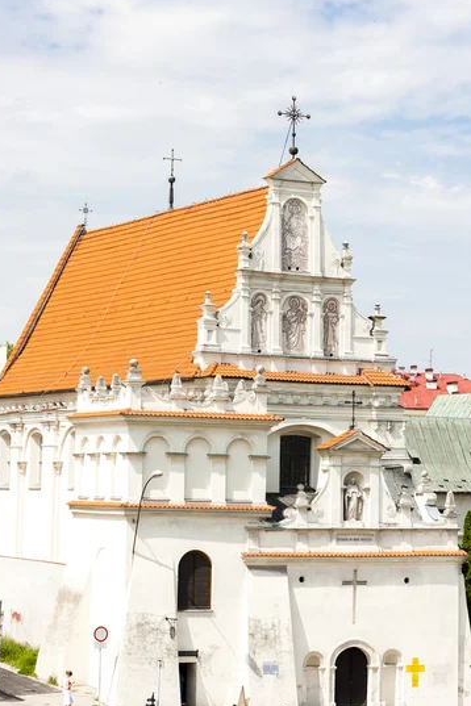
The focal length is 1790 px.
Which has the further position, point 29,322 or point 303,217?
point 29,322

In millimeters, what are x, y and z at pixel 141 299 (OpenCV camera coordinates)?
(-3527, -2022, 67163)

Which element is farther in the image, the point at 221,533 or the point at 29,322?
the point at 29,322

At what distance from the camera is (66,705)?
5192 centimetres

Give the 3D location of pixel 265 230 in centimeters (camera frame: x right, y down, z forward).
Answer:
(102, -421, 6168)

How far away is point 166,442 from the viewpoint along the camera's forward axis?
2211 inches

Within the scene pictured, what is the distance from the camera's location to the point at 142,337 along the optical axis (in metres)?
64.7

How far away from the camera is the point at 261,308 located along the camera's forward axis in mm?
61531

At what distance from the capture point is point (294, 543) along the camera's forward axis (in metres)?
57.3

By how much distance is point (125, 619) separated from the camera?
180 feet

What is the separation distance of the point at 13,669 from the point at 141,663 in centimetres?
783

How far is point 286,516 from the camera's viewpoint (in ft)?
190

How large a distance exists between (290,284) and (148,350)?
5.70 m

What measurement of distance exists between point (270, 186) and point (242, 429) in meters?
9.50

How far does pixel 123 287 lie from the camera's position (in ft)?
228

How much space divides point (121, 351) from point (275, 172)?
9008 millimetres

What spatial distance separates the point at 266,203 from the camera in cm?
6236

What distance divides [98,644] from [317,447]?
10.7m

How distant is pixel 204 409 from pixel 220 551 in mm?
4513

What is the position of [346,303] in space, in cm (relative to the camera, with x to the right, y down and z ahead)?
(391, -176, 6298)

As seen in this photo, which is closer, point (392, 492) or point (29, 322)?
point (392, 492)
